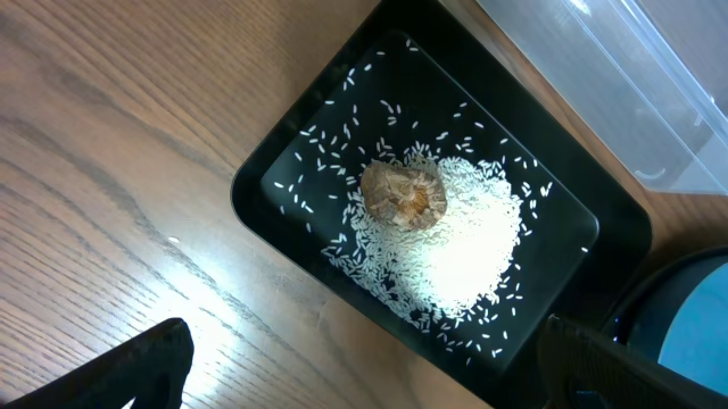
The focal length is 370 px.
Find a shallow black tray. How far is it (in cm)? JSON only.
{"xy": [440, 75], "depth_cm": 27.7}
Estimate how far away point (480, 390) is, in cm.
28.6
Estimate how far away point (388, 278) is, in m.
0.276
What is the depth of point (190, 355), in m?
0.096
